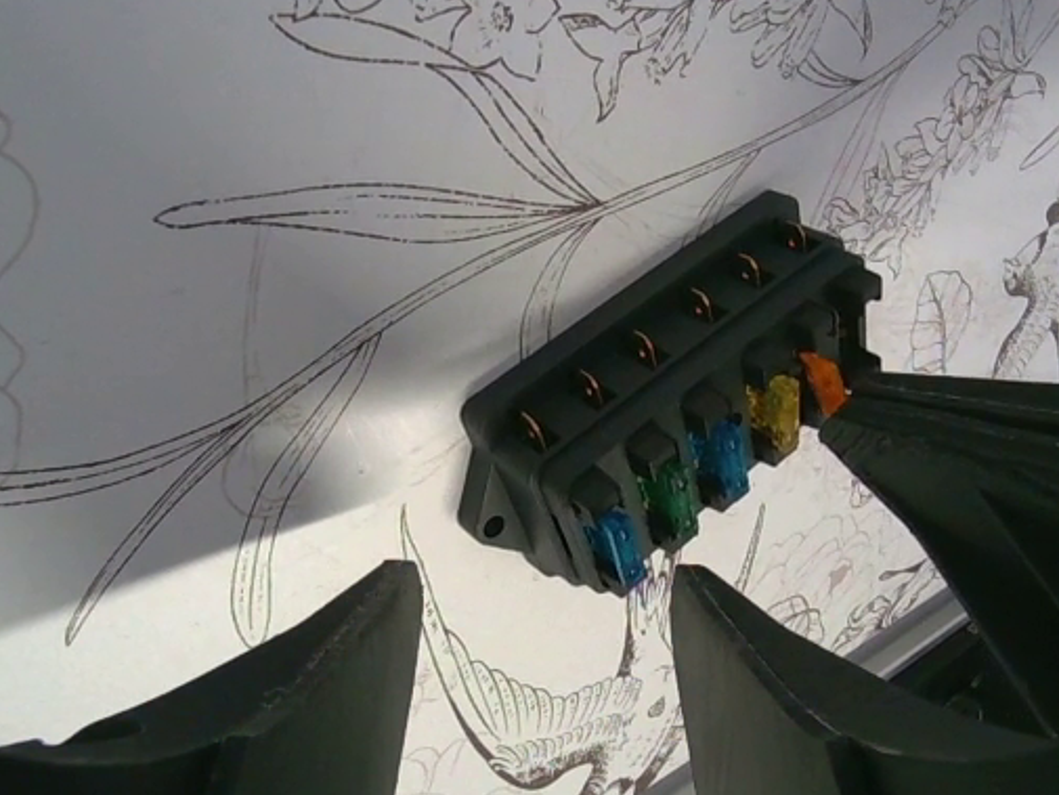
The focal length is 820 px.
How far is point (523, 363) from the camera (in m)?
0.170
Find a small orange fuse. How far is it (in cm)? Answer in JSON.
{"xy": [823, 372], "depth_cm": 17.7}
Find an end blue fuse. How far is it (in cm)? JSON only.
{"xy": [613, 538], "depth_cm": 16.2}
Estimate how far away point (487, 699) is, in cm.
21.5
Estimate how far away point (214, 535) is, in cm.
14.6
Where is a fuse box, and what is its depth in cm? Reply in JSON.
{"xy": [630, 428], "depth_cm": 16.1}
